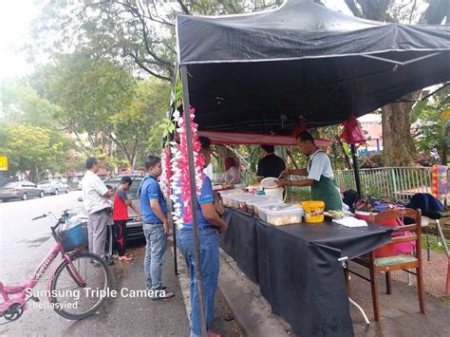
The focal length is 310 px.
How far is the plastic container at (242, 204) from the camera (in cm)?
446.5
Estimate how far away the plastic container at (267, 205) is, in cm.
367.4
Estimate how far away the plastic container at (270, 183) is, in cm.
467.4
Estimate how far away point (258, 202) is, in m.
3.910
